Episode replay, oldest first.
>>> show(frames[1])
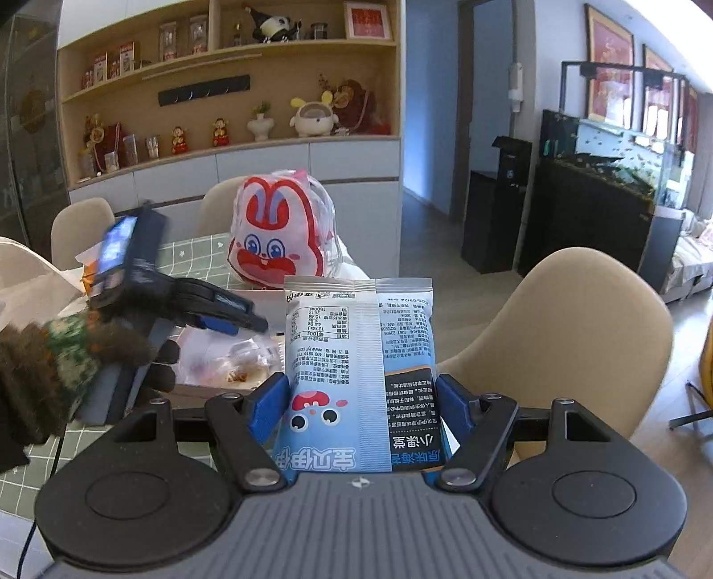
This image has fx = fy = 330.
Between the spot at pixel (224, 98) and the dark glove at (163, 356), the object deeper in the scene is the spot at pixel (224, 98).
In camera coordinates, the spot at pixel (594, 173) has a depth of 4.8 ft.
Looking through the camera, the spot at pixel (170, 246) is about 2.4 ft away.
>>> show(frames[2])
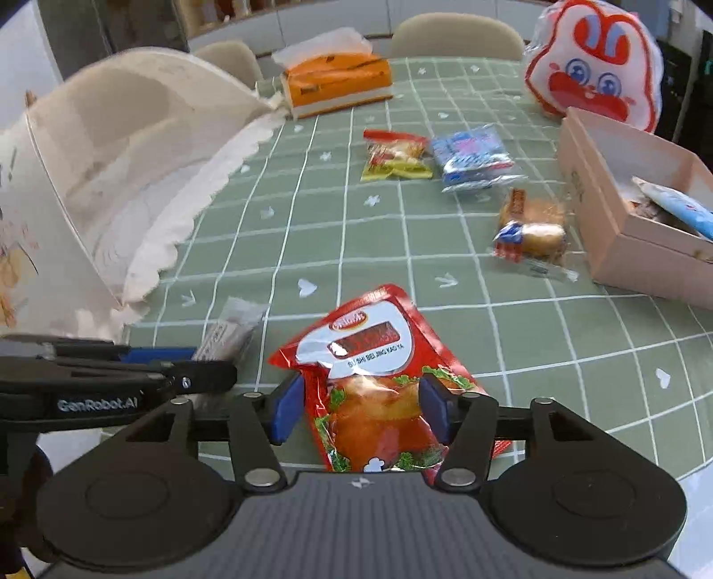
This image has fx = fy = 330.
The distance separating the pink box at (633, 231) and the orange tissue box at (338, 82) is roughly 1.4 ft.
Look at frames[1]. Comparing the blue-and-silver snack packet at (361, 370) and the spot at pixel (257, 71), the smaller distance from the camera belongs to the blue-and-silver snack packet at (361, 370).
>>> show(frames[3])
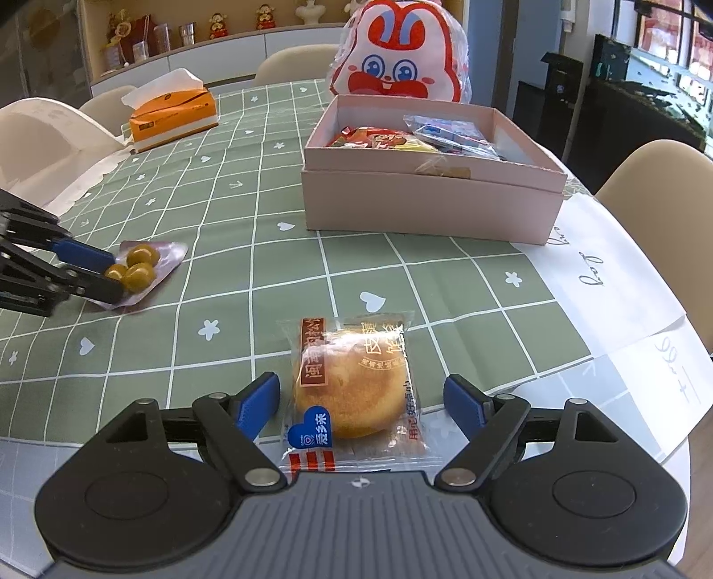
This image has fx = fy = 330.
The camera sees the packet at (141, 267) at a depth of 0.7 ft.
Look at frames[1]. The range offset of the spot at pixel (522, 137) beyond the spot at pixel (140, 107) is 2.3 ft.
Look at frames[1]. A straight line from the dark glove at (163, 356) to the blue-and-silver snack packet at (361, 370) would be 0.7 ft long.
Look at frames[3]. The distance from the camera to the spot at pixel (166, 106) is 1.4 ft.
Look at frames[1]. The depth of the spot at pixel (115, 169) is 4.1 ft.
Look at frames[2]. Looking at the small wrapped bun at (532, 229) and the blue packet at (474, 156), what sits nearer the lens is the small wrapped bun.
